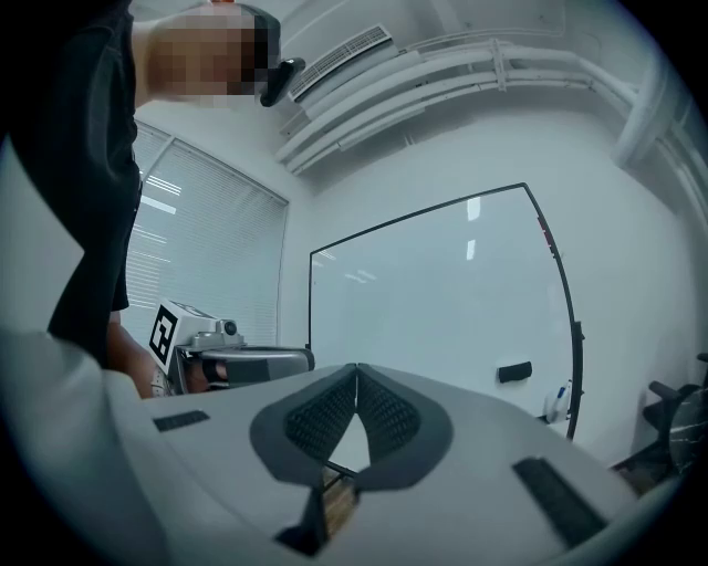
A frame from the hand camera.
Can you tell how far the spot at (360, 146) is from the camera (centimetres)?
150.8 centimetres

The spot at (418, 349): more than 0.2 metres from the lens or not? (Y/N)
Y

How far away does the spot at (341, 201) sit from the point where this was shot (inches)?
58.1 inches

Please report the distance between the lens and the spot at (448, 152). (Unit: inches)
38.3 inches

